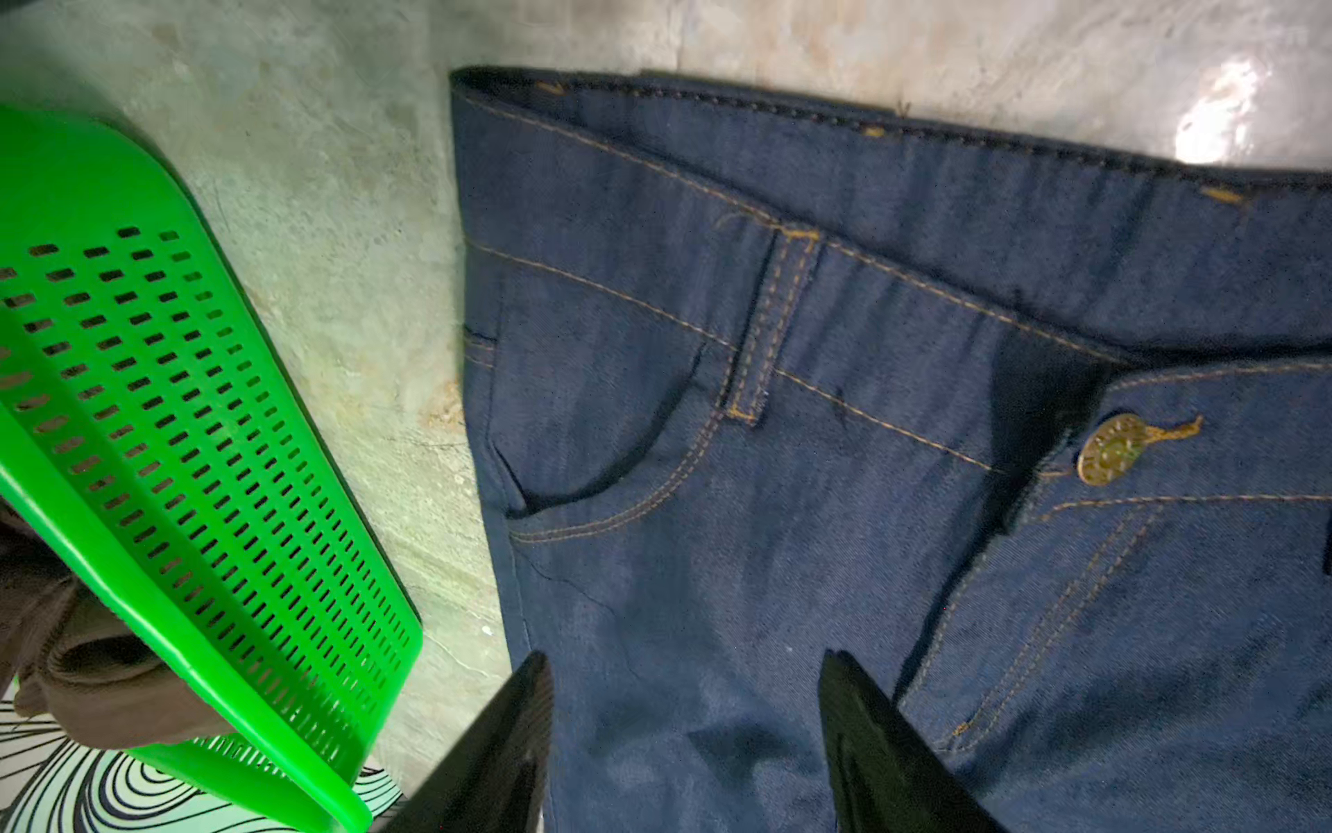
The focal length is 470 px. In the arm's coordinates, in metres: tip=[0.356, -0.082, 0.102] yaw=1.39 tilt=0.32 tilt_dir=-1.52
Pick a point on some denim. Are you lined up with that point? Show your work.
Denim: pixel (816, 322)
Spot straight below the gripper: (749, 442)
Offset right in the picture ≈ 0.016 m
Offset up in the picture ≈ 0.043 m
Picture right, in the arm's axes = (cos(yaw), sin(yaw)) = (cos(1.39), sin(1.39)) = (0.180, 0.984)
Picture up, in the arm's axes = (-sin(yaw), cos(yaw)) = (-0.984, 0.180)
Move = offset right · picture right + offset up · picture up = 0.016 · (0.180, 0.984) + 0.043 · (-0.984, 0.180) = (-0.039, 0.023) m
Target = tip + move = (0.356, -0.082) + (-0.039, 0.023) = (0.317, -0.059) m
Length of the move = √((-0.039)² + 0.023²) = 0.045 m
Lined up (within 0.02 m)? 0.045 ≥ 0.02, so no
